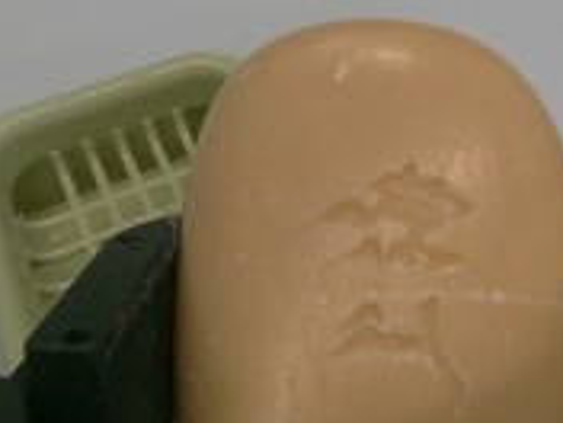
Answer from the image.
Of the peach-coloured soap bar @ (398, 325) and the pale green soap dish @ (91, 165), the more distant from the viewpoint is the pale green soap dish.
Of the point at (129, 152) and the point at (225, 132), the more distant from the viewpoint is the point at (129, 152).
In this image, the depth of the point at (260, 184) is roughly 84 mm.
The estimated depth of the point at (500, 171) from the camera is 83 mm.
The camera sees the point at (142, 273) at a depth of 82 mm.
As the crow flies, the peach-coloured soap bar @ (398, 325) to the pale green soap dish @ (91, 165) is 137 mm.
